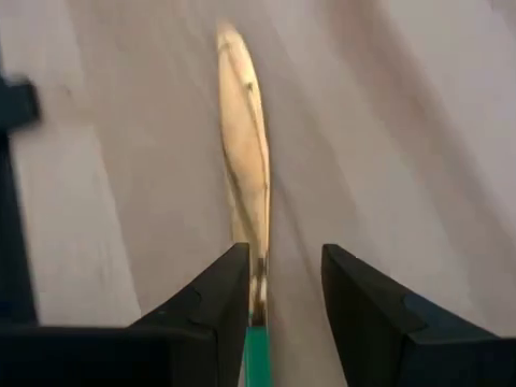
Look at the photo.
Prompt: What movement along the gripper's own three axes takes its tips to the knife @ 244,177 (metres)? Return JSON. Use signs: + is right and down and forward.
Response: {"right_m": -0.015, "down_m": -0.014, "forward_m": 0.035}

